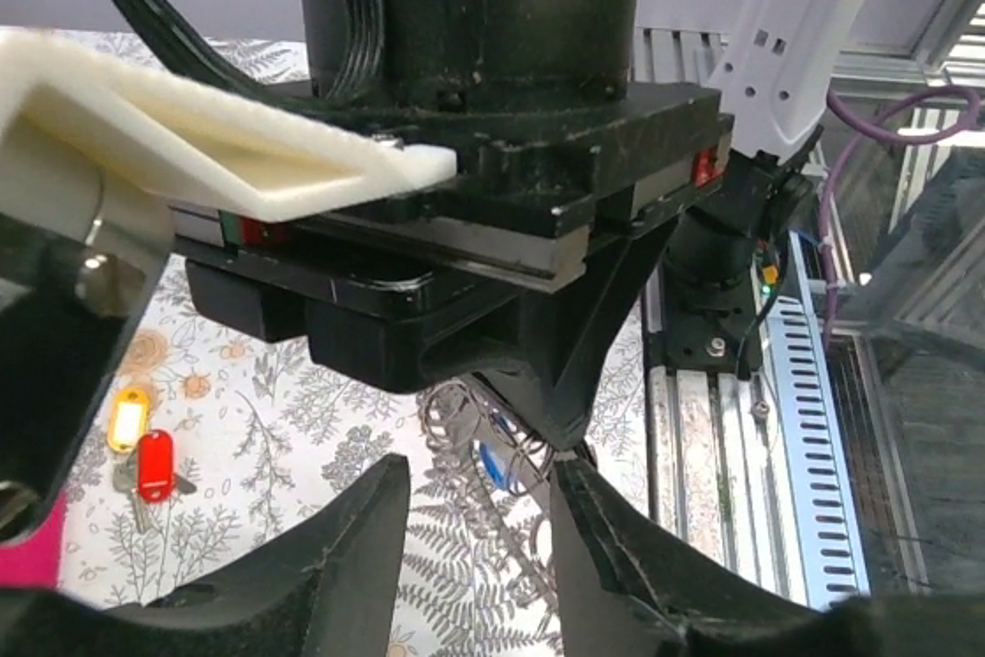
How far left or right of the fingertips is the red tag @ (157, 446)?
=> Approximately 21.5 cm left.
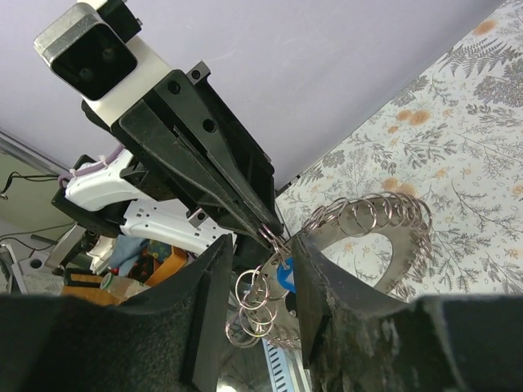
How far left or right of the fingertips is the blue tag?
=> Approximately 1.3 cm right.
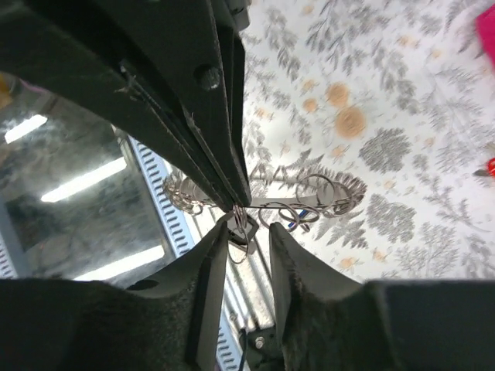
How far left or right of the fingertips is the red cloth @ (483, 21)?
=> Approximately 25.9 cm right.
